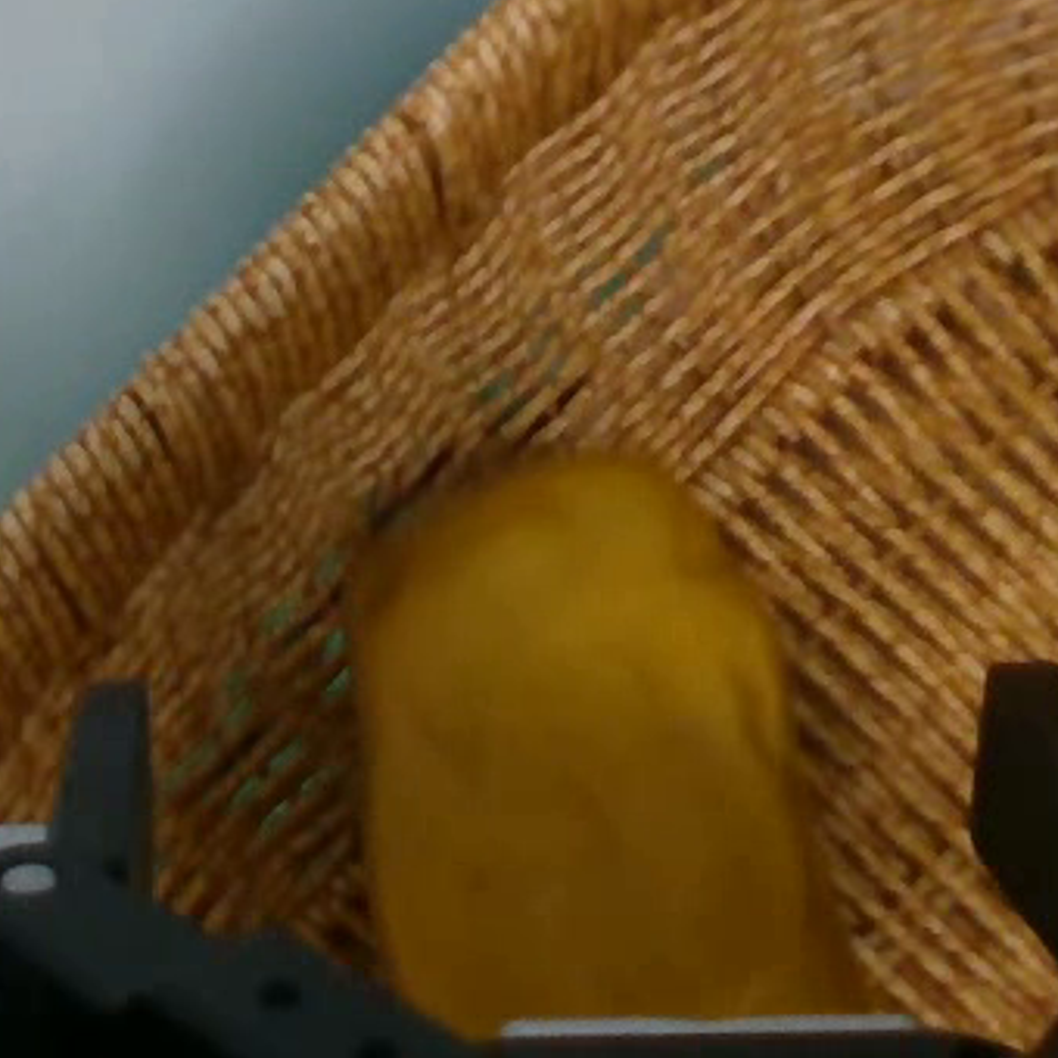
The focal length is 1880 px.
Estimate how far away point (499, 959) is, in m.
0.213
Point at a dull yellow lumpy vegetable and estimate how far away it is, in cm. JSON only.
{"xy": [586, 819], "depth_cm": 21.4}
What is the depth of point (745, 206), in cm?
26.6
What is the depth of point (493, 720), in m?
0.221
